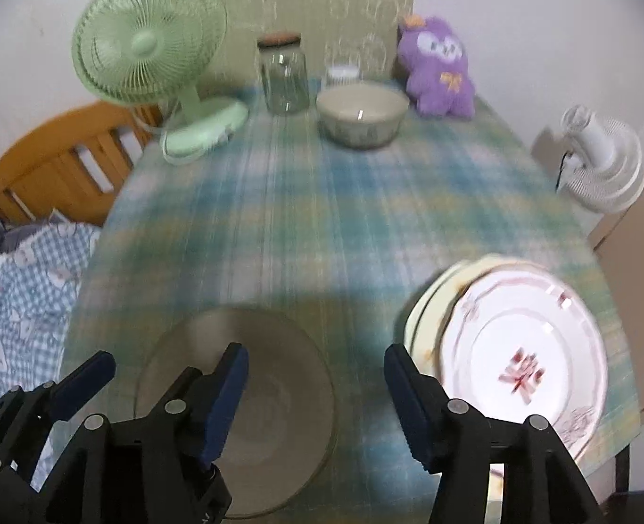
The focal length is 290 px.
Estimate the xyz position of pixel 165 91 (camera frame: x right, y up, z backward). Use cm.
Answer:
(-21.7, 24.4, -31.4)

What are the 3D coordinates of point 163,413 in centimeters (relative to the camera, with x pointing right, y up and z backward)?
(-4.6, -4.3, -6.6)

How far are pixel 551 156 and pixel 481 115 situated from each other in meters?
0.458

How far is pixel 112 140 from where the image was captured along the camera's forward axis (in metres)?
0.534

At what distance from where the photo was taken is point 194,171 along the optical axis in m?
0.390

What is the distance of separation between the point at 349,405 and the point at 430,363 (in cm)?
7.5

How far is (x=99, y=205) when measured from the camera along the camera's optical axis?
69.1 cm

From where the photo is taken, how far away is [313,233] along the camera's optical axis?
30.9cm

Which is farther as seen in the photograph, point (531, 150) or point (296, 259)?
point (531, 150)

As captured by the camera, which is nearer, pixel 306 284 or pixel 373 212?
pixel 306 284

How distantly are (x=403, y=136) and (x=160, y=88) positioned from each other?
14.46 inches

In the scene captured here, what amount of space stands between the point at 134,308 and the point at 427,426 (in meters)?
0.308

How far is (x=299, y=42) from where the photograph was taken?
1.202 feet

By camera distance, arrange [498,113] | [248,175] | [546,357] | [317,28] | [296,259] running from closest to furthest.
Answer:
1. [546,357]
2. [296,259]
3. [248,175]
4. [317,28]
5. [498,113]

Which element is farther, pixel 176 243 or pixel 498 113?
pixel 498 113

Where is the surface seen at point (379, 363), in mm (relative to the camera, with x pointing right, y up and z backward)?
(49, -84, -230)

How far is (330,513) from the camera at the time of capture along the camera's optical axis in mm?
161

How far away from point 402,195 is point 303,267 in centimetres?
15.3

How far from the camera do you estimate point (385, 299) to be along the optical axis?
263mm

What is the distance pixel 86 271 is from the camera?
0.980ft

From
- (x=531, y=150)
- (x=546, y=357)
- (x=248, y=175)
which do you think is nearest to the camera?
(x=546, y=357)

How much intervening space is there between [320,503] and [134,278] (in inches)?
11.88

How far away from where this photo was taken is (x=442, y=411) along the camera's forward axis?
7.0cm
